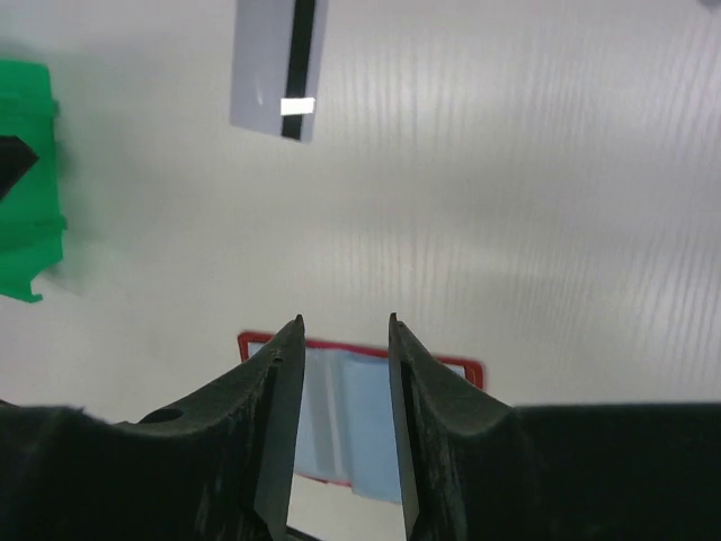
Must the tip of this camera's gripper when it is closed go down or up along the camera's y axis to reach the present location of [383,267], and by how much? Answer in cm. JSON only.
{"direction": "up", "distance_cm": 2.2}

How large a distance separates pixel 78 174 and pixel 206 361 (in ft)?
0.542

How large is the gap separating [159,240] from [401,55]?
0.664 feet

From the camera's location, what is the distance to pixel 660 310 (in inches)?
7.42

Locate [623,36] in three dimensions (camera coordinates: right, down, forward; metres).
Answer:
(0.100, -0.091, 0.168)

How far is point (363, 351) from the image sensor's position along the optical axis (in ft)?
0.846

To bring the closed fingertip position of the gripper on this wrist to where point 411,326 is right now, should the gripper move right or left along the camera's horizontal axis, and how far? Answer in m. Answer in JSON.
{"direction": "right", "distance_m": 0.032}

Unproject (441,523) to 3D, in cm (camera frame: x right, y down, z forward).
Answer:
(1.2, 3.9, 6.8)

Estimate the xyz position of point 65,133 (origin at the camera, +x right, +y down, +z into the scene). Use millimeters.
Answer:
(-212, -99, 311)

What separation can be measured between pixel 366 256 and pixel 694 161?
0.149 meters

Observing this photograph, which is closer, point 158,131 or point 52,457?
point 52,457

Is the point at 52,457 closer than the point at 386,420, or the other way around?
the point at 52,457

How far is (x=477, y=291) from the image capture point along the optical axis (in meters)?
0.220

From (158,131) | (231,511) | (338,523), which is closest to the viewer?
(231,511)

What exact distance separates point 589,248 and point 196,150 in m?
0.223

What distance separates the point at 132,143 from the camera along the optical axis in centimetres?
28.8

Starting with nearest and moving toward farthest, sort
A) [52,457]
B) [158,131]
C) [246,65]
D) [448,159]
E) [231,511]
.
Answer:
1. [52,457]
2. [231,511]
3. [448,159]
4. [246,65]
5. [158,131]

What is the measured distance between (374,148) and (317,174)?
3.6 cm

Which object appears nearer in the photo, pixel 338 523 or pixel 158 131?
pixel 158 131

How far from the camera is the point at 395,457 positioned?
0.261 meters

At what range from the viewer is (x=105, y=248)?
0.329m

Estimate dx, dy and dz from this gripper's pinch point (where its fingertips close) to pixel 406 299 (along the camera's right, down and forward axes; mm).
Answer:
(29, -6, 88)

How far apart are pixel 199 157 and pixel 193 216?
39 mm

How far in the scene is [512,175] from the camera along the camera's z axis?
198 mm

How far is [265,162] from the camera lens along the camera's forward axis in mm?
250

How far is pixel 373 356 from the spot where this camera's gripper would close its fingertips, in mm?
107

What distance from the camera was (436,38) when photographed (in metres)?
0.195
